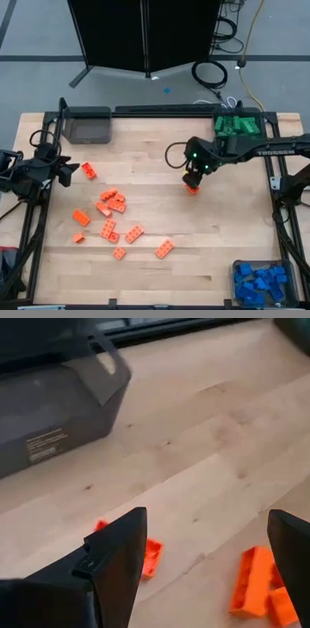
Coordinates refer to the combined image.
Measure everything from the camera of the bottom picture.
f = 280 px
I'm the arm. In my wrist camera, how far is the grey bin located at (5, 420) above or below where I'm pointing (cm)? Tell me briefly.
Answer: Roughly 0.9 centimeters up.
Is the grey bin located at (5, 420) still farther away than 10 centimeters along the line the tool tip is pointing? (Y/N)
Answer: Y
In this wrist-cam shot, is the grey bin located at (5, 420) right of the fingers? (Y/N)
Answer: N
